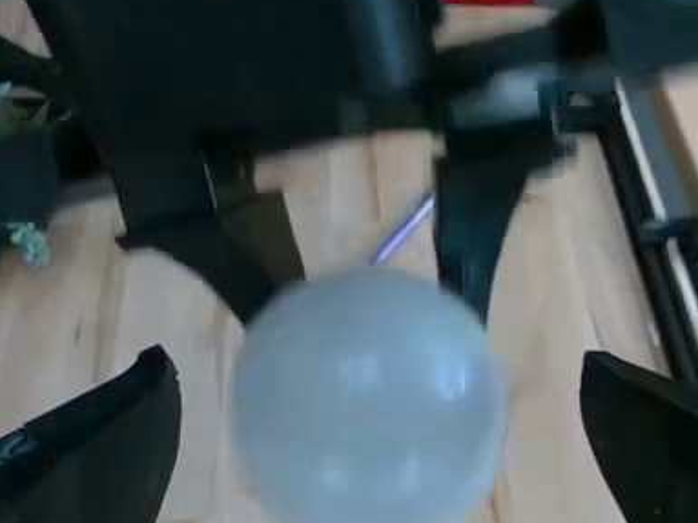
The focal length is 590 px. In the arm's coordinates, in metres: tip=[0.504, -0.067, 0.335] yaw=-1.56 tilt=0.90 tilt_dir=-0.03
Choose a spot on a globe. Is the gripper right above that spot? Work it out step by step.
Globe: pixel (365, 409)
Spot straight below the gripper: (384, 378)
Gap right in the image ~ -0.004 m
Gap up in the image ~ -0.005 m
Image right, in the arm's axes = (cos(yaw), sin(yaw)) = (cos(-1.56), sin(-1.56)) = (0.011, -1.000)
Image up, in the arm's axes = (-sin(yaw), cos(yaw)) = (1.000, 0.011)
Move = gap right * image right + gap up * image up = -0.004 * (0.011, -1.000) + (-0.005) * (1.000, 0.011) = (-0.005, 0.004) m
Target = tip + move = (0.504, -0.067) + (-0.005, 0.004) = (0.499, -0.063) m
Distance to move = sqrt((-0.005)**2 + 0.004**2) = 0.006 m
Lined up (within 0.02 m)? 0.006 < 0.02, so yes
